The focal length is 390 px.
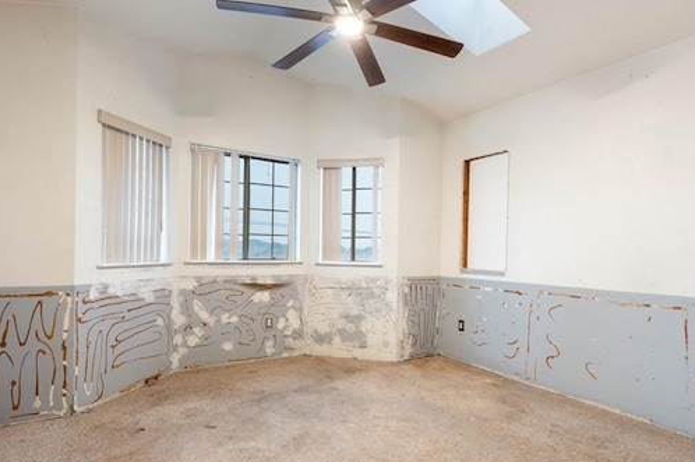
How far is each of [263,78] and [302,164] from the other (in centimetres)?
98

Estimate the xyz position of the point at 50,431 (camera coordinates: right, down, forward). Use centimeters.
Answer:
(-193, 132, 262)

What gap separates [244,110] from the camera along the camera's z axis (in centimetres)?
431

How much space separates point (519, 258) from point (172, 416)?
323 centimetres

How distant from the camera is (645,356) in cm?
266

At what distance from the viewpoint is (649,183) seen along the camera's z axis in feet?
8.94

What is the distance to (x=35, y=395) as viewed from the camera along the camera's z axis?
9.20 feet

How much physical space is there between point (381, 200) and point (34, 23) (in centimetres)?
312

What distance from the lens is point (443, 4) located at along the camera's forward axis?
10.2ft

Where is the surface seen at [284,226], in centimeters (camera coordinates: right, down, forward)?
(-72, -4, 458)

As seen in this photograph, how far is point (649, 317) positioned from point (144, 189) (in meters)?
4.27

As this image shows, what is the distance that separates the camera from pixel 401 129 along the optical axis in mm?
4307

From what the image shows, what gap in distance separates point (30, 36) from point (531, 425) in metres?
4.41

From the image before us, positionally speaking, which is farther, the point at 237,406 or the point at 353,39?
the point at 237,406

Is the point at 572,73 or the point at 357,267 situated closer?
the point at 572,73

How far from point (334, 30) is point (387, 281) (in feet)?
8.52

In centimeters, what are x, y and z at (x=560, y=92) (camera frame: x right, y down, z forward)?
(190, -122, 339)

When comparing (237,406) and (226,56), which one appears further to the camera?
(226,56)

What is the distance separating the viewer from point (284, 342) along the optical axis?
14.4 feet

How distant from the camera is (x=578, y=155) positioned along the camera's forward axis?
10.6 ft

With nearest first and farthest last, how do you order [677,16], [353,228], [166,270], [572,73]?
[677,16]
[572,73]
[166,270]
[353,228]

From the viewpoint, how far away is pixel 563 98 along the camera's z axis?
3363 millimetres

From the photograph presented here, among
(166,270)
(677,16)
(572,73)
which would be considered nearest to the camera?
(677,16)
